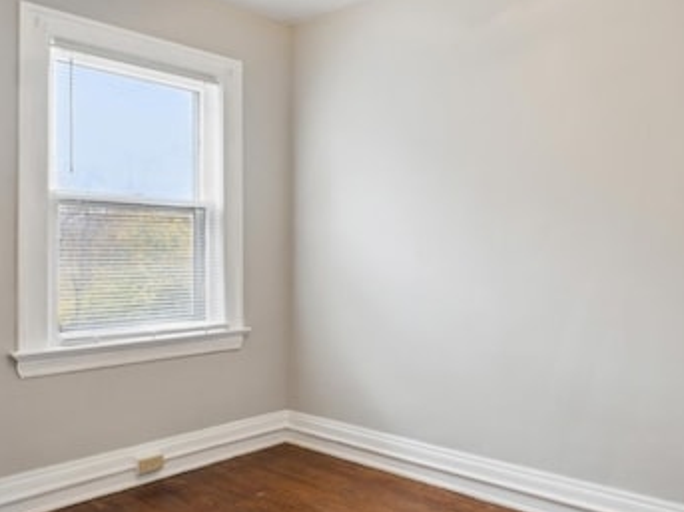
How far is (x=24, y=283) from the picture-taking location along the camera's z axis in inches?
122

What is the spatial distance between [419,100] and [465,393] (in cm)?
154

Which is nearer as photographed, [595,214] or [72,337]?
[595,214]

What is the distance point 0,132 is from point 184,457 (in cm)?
180

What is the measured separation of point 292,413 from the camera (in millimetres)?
4004

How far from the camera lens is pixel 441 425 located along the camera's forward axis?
3129mm

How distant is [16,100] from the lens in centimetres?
311

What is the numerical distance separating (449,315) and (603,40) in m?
1.45

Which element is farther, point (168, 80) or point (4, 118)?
point (168, 80)

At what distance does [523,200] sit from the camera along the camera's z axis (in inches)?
110

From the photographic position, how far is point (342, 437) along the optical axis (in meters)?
3.65

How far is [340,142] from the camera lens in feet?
12.4

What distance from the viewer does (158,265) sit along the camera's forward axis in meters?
3.58

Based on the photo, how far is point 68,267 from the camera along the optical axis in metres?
3.25

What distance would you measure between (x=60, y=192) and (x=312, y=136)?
141 cm

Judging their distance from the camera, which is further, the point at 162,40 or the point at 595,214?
the point at 162,40

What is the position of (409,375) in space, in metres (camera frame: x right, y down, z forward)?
(0.38, 0.65, 3.32)

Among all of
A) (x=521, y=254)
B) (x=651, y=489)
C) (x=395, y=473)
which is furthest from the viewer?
(x=395, y=473)

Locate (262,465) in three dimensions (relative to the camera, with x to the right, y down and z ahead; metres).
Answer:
(-0.43, 1.20, 3.58)

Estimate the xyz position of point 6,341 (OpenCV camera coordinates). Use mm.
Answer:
(-1443, 396, 3051)

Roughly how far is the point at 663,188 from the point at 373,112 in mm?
1727

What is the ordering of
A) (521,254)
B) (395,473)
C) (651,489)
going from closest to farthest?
1. (651,489)
2. (521,254)
3. (395,473)

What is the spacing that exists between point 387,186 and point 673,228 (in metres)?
1.60
